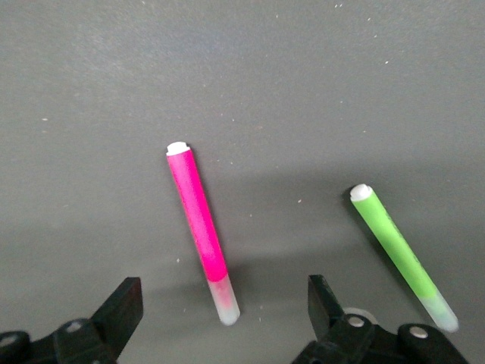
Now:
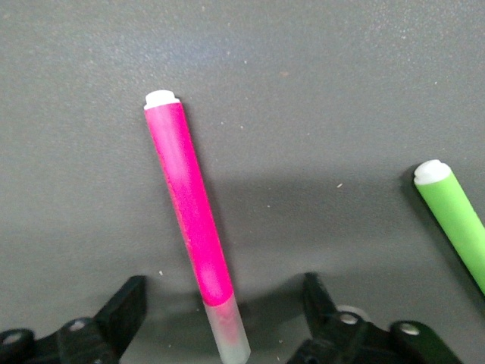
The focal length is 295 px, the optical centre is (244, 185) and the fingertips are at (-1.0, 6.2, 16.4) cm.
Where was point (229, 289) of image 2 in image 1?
[224, 271]
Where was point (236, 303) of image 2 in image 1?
[229, 279]
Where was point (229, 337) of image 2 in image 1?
[225, 303]
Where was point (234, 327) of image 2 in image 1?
[228, 296]
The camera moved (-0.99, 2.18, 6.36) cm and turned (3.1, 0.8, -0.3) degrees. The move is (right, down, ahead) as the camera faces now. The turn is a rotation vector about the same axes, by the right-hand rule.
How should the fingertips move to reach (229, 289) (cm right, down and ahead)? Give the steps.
Same point in image 1: (224, 271)
Lens distortion: small
Without the rotation = (224, 271) rotated by (-3.1, -0.8, 0.3) degrees = (219, 289)
Disparity in x = 219 − 229 = -10 px
Pixels from centre = 219 − 244 = -25 px
Depth = (focal length × move right − pixels from centre × move ahead) / disparity = (295 × (-0.99) − (-25) × 6.36) / (-10) = (-292.05 − (-159)) / (-10) = -133.05 / (-10) = 13.3 cm
Right of the camera = (x − centre x) × depth / focal length = (229 − 244) × 13.3 / 295 = -0.7 cm
Down from the camera = (y − centre y) × depth / focal length = (289 − 185) × 13.3 / 295 = 4.7 cm
Offset = (right, down, depth) − fingertips = (-0.7, 4.7, 13.3) − (-1.0, 6.2, 16.4) = (0.3, -1.5, -3.1) cm
Between the fingers? maybe
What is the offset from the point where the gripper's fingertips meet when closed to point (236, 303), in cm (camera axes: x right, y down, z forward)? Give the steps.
Same point in image 1: (229, 279)
Lens distortion: small
Without the rotation = (229, 279) rotated by (-3.1, -0.8, 0.3) degrees = (224, 297)
Disparity in x = 224 − 236 = -12 px
Pixels from centre = 224 − 244 = -20 px
Depth = (focal length × move right − pixels from centre × move ahead) / disparity = (295 × (-0.99) − (-20) × 6.36) / (-12) = (-292.05 − (-127.2)) / (-12) = -164.85 / (-12) = 13.7 cm
Right of the camera = (x − centre x) × depth / focal length = (236 − 244) × 13.7 / 295 = -0.4 cm
Down from the camera = (y − centre y) × depth / focal length = (303 − 185) × 13.7 / 295 = 5.5 cm
Offset = (right, down, depth) − fingertips = (-0.4, 5.5, 13.7) − (-1.0, 6.2, 16.4) = (0.6, -0.7, -2.7) cm
Between the fingers? maybe
